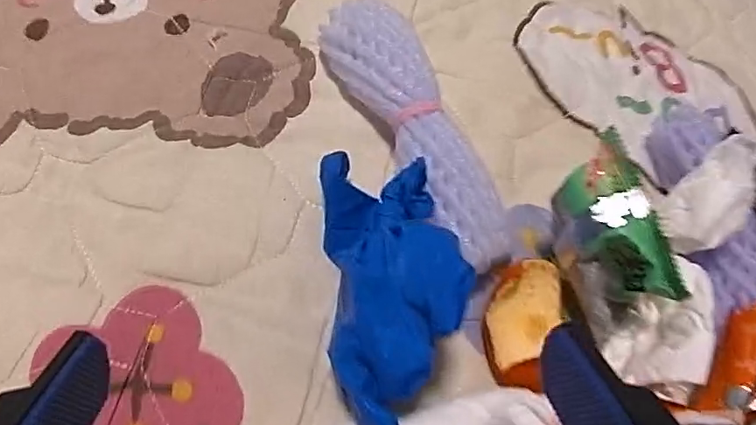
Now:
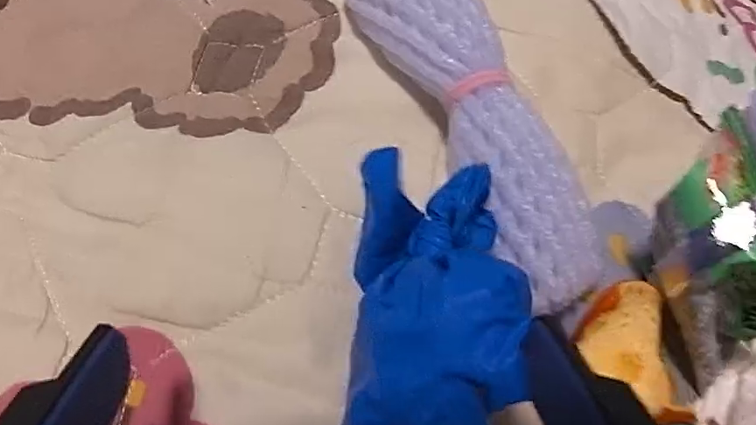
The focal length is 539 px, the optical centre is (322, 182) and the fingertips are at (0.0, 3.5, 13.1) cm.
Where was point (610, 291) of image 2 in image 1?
[517, 265]
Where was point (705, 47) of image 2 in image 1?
[617, 85]
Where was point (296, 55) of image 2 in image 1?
[281, 89]
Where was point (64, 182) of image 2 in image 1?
[98, 179]
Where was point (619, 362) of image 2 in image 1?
[527, 323]
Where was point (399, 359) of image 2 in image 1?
[370, 301]
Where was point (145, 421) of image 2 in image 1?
[163, 355]
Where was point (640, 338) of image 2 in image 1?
[545, 305]
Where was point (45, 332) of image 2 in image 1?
[83, 291]
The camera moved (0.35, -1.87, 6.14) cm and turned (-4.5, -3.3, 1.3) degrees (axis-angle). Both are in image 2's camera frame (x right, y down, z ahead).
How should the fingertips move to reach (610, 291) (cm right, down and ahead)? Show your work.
Same point in image 1: (517, 265)
Lens distortion: too large to triangulate
Estimated depth ≈ 15.3 cm
Right of the camera ≈ 9.3 cm
Down from the camera ≈ 3.5 cm
From the fingertips = (right, down, depth) − fingertips = (9.3, 3.5, 15.3) − (0.0, 3.5, 13.1) = (9.3, 0.0, 2.2) cm
Between the fingers? no
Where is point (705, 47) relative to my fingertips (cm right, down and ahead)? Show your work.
Same point in image 1: (617, 85)
Lens distortion: too large to triangulate
Estimated depth ≈ 21.6 cm
Right of the camera ≈ 19.4 cm
Down from the camera ≈ -6.8 cm
From the fingertips = (right, down, depth) − fingertips = (19.4, -6.8, 21.6) − (0.0, 3.5, 13.1) = (19.4, -10.3, 8.5) cm
Between the fingers? no
